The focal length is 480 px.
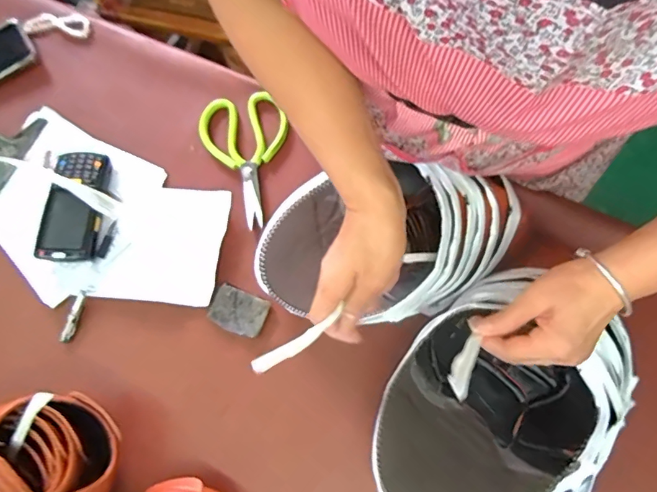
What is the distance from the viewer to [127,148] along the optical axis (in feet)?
2.220

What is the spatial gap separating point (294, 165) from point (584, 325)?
16.36 inches

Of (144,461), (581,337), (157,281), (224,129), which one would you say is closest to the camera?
(581,337)

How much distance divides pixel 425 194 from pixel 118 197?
1.290ft

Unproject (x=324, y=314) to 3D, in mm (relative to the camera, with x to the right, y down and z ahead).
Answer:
(-3, 62, 433)

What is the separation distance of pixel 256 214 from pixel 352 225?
9.98 inches

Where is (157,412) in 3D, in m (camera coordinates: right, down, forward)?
(-0.197, 0.194, 0.567)

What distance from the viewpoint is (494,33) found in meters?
0.202

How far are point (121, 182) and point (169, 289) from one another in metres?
0.164

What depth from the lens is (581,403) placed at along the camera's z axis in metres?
0.482

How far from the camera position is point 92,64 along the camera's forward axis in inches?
28.56

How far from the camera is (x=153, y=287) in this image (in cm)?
60.4

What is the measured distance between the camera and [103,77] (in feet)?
2.364

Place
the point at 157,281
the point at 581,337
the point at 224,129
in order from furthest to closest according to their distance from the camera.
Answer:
the point at 224,129 → the point at 157,281 → the point at 581,337

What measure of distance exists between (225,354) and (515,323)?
337 mm

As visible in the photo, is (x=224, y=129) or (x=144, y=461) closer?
(x=144, y=461)

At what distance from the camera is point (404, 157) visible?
18.16 inches

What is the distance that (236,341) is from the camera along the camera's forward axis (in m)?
0.574

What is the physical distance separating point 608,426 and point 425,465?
6.95 inches

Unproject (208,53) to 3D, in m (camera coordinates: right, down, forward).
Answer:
(-0.322, -0.523, 1.342)

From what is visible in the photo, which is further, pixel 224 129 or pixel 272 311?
pixel 224 129

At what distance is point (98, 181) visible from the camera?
2.095 feet

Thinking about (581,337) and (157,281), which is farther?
(157,281)
